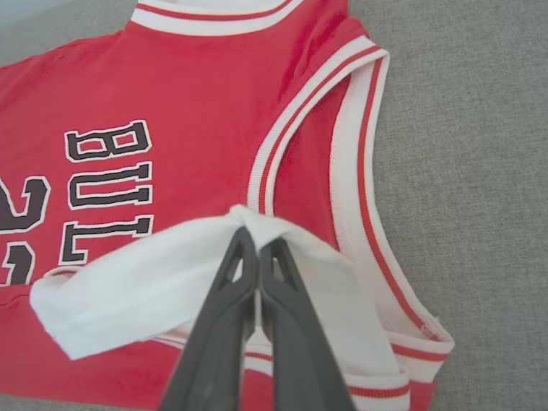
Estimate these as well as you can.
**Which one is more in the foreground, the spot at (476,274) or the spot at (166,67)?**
The spot at (476,274).

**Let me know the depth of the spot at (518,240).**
~150 millimeters.

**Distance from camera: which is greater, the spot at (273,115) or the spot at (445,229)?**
The spot at (273,115).

